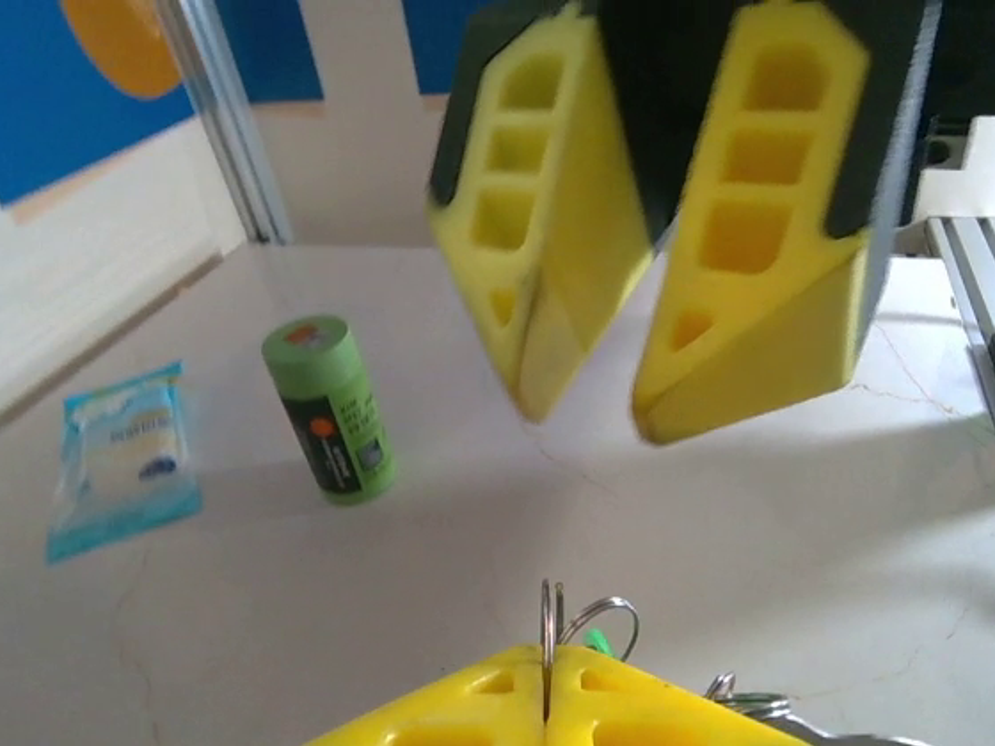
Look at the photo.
To help someone find the green cylinder at column 313, row 359, should I tell them to look left of the blue packet at column 128, row 480 in the image?
A. no
B. yes
A. no
If you flipped this picture across its vertical axis, on which side of the blue packet at column 128, row 480 would the green cylinder at column 313, row 359 be: right or left?
A. left
B. right
A. left
